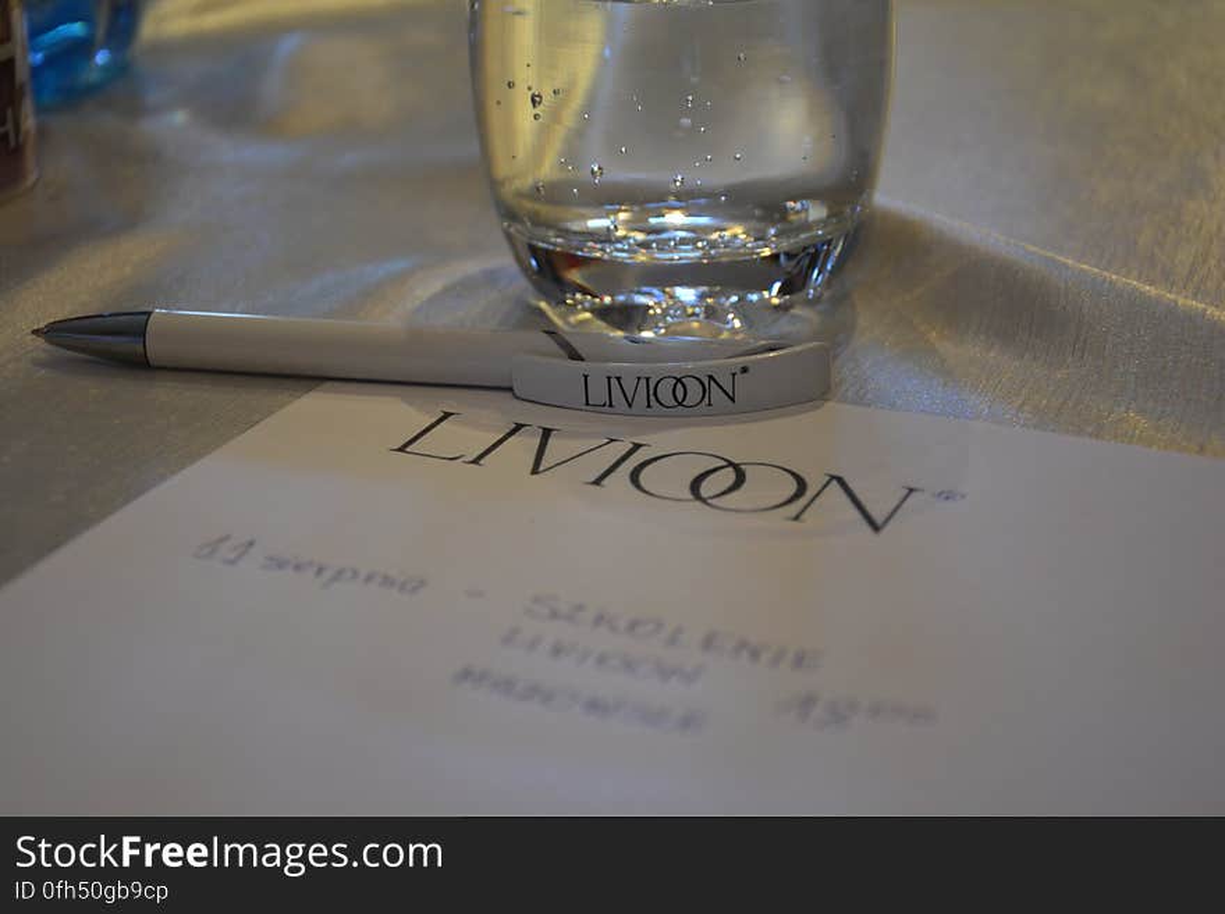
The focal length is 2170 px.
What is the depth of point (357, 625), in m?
0.316
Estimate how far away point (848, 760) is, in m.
0.289
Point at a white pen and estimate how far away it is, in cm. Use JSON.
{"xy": [455, 359], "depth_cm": 38.9}
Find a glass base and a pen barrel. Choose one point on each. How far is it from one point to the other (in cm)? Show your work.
Glass base: pixel (685, 290), depth ≈ 39.8 cm
Pen barrel: pixel (337, 349), depth ≈ 39.1 cm
Offset in the image plane ≈ 6.4 cm
Depth offset = 39.8 - 39.1 = 0.7 cm
Total distance = sqrt(offset in the image plane^2 + depth offset^2) = sqrt(6.4^2 + 0.7^2) = 6.4 cm
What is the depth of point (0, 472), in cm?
36.1
